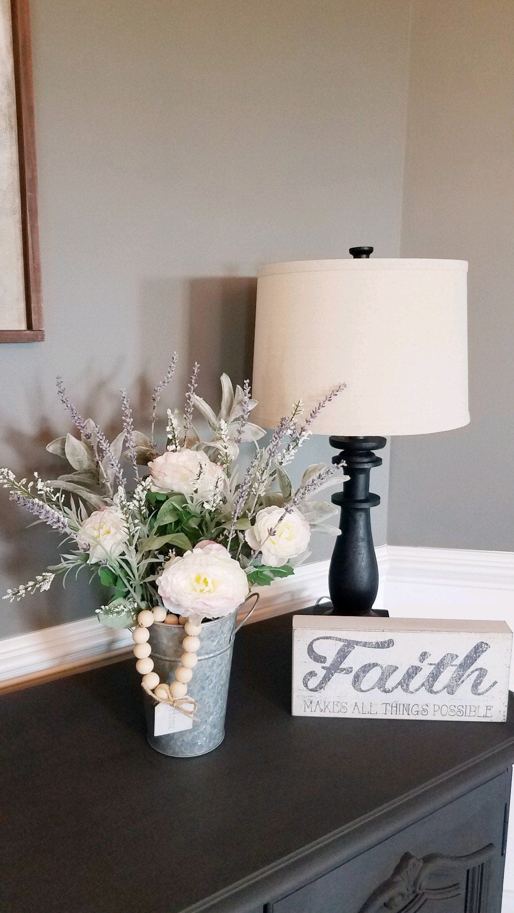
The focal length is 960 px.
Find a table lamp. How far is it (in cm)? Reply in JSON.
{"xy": [376, 371], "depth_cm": 146.5}
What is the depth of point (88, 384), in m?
1.573
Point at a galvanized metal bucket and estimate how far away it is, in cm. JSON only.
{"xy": [198, 686], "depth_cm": 131.7}
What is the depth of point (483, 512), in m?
2.060
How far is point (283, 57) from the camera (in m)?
1.729
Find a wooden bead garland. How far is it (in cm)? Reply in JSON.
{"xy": [182, 669], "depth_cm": 127.5}
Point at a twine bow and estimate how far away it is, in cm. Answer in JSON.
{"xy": [175, 703], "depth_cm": 128.5}
